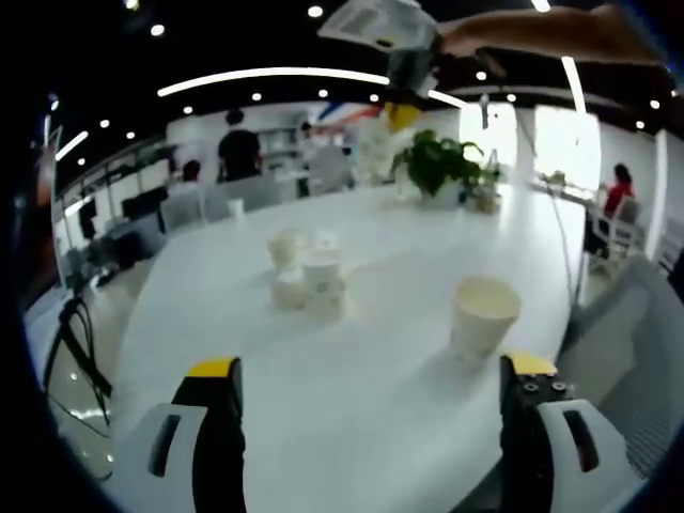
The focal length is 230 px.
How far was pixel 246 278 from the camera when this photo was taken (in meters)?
0.429

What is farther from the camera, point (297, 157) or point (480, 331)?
point (297, 157)

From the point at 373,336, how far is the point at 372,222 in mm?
477

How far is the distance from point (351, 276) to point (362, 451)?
30.8 centimetres

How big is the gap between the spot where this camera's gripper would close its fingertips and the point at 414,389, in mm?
128

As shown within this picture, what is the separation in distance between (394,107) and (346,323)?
0.306 m

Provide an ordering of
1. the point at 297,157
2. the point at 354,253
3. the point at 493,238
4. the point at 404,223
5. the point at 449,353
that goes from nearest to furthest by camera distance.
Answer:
the point at 449,353 < the point at 354,253 < the point at 493,238 < the point at 404,223 < the point at 297,157

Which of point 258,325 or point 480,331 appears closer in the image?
point 480,331

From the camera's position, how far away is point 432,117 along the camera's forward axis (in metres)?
5.280

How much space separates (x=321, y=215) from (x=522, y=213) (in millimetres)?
869

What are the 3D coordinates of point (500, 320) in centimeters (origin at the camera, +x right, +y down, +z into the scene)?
(11.9, 5.0, 16.9)

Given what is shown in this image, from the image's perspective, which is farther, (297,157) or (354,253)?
(297,157)

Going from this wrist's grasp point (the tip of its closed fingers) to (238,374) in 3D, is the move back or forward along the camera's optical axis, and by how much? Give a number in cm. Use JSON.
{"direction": "back", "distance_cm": 3.4}

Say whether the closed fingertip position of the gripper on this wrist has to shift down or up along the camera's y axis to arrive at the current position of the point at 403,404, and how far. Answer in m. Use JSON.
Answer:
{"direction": "down", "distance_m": 0.090}

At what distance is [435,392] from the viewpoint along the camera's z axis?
0.199 meters

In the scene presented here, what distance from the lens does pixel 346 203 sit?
3.227 feet

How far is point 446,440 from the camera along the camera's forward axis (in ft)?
0.486

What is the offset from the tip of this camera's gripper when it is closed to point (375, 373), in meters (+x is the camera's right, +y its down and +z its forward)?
(0.015, 0.072, 0.105)

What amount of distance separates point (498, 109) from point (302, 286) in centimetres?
608.5

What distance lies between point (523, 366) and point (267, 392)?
23.7 centimetres

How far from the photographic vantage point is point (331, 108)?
4732mm

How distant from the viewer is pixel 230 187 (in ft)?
3.682

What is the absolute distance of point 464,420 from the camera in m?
0.164

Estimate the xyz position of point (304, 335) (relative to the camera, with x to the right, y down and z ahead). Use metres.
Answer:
(-0.081, 0.098, 0.288)

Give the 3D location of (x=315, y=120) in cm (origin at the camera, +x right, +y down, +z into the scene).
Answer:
(-116.6, -341.3, 463.9)

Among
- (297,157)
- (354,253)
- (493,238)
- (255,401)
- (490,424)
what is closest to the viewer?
(490,424)

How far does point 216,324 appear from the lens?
29.9 centimetres
